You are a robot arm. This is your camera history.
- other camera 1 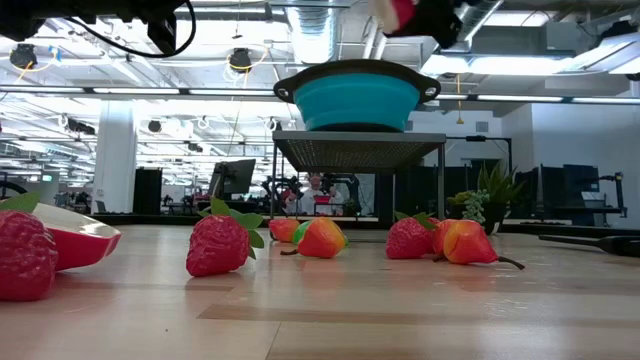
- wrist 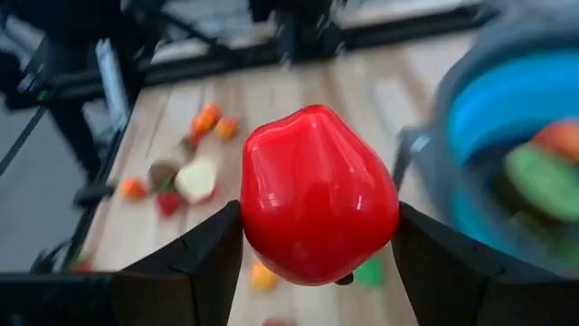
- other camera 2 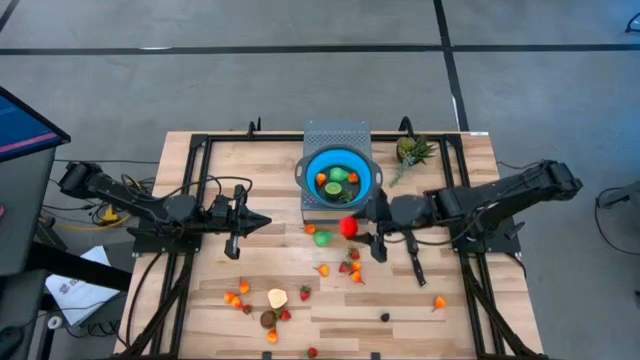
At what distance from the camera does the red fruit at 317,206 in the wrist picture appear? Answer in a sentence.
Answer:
It's 3.3 in away.
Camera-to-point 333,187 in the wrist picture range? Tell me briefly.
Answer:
3.3 in or so.
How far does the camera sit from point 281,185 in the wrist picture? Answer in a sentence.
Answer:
The depth is 3.4 in.
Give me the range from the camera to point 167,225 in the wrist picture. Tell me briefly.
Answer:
Around 15.5 in.
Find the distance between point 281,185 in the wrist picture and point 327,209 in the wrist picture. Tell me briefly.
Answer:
Straight line: 0.6 in.
